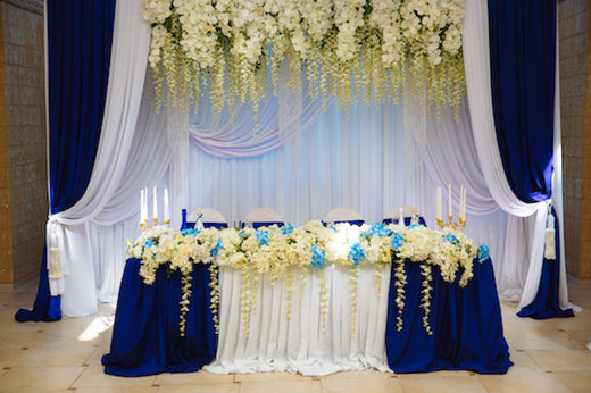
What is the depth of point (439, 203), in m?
4.932
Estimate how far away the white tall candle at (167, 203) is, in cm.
496.9
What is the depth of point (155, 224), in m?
5.014
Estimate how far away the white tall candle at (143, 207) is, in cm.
503.9
